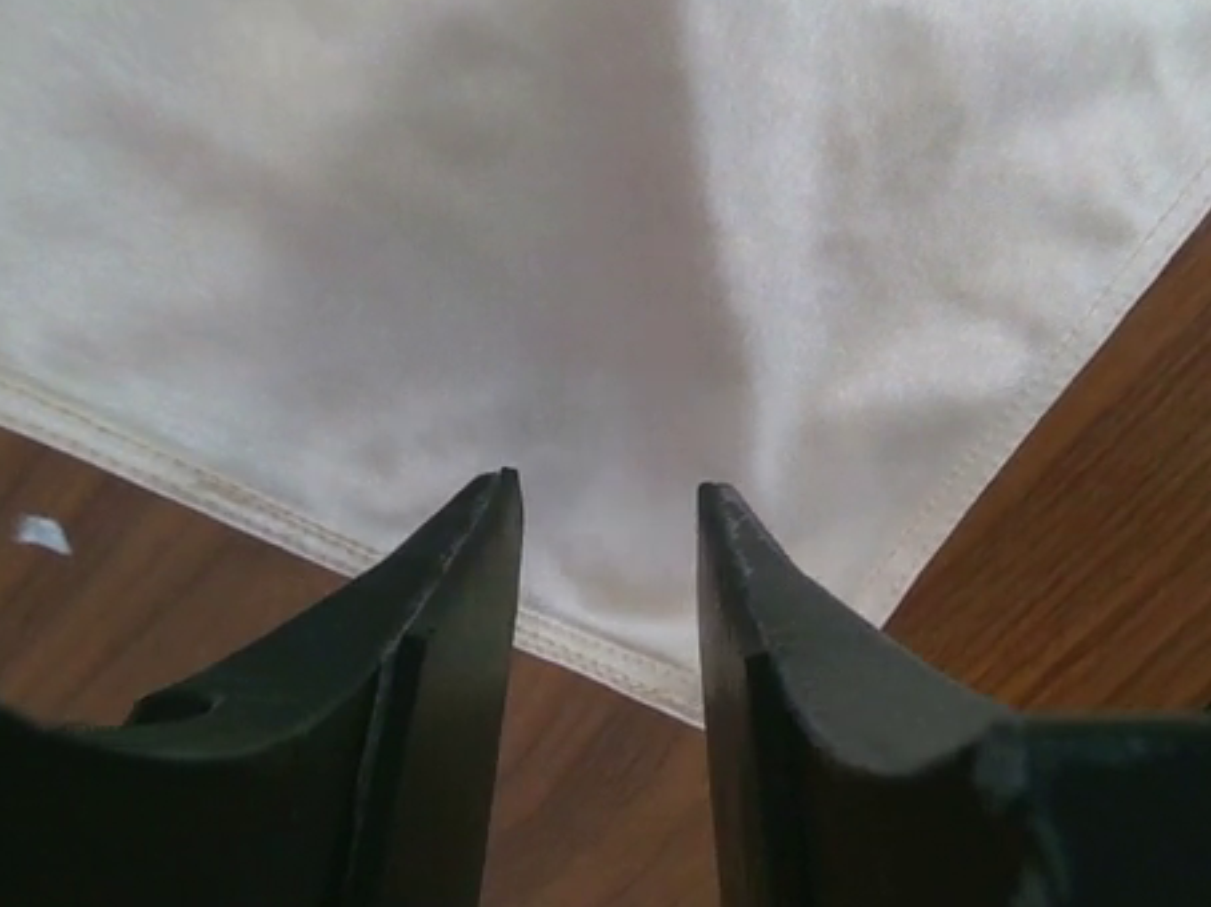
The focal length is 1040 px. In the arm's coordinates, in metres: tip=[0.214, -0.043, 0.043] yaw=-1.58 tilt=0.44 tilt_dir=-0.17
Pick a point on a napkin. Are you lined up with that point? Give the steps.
Napkin: at (596, 30)
Going straight down, the gripper lands at: (598, 396)
Gap right in the picture ~ 0.000 m
Gap up in the picture ~ 0.061 m
Picture right, in the arm's axes = (cos(yaw), sin(yaw)) = (cos(-1.58), sin(-1.58)) = (-0.009, -1.000)
Picture up, in the arm's axes = (-sin(yaw), cos(yaw)) = (1.000, -0.009)
Move = gap right * picture right + gap up * picture up = 0.000 * (-0.009, -1.000) + 0.061 * (1.000, -0.009) = (0.061, -0.001) m
New position = tip + move = (0.214, -0.043) + (0.061, -0.001) = (0.275, -0.044) m
Distance to move = sqrt(0.061**2 + (-0.001)**2) = 0.061 m
Lined up (within 0.02 m)? 0.061 >= 0.02, so no
